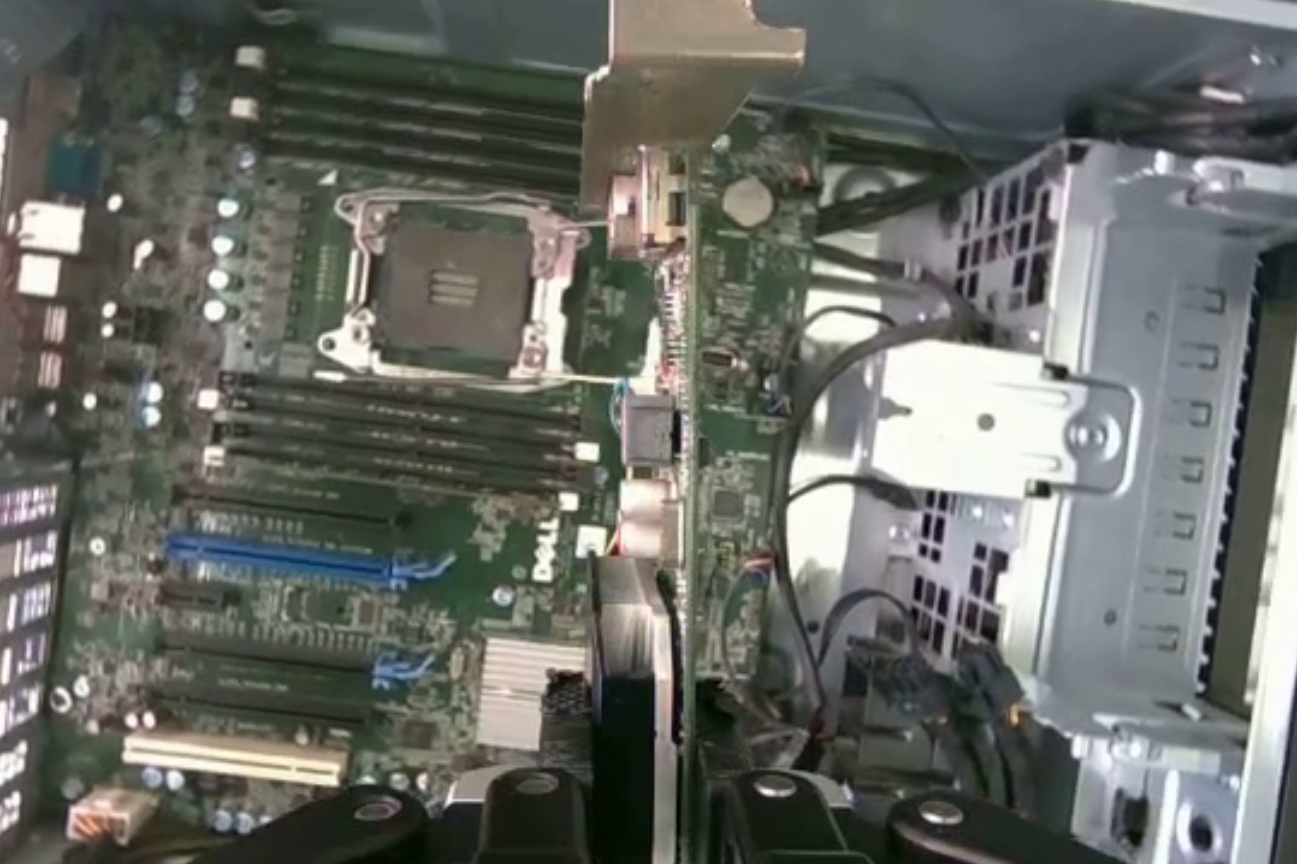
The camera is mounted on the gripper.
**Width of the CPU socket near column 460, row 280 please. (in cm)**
9

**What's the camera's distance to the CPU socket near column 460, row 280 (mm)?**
382

